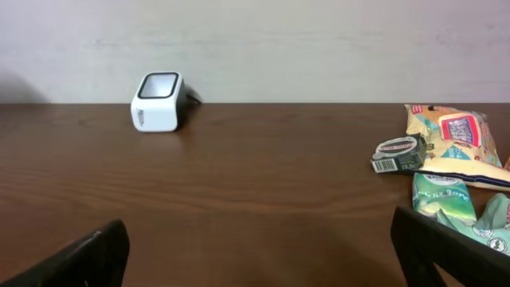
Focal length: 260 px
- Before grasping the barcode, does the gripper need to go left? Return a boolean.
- false
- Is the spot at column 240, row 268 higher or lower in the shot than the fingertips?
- lower
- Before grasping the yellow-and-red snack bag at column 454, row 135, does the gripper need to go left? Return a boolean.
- false
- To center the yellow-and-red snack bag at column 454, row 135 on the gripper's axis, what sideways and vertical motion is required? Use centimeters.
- 29.4 cm to the right, 7.6 cm down
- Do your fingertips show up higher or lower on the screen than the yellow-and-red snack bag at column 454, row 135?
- lower
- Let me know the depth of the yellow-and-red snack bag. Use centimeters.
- 37.6 cm
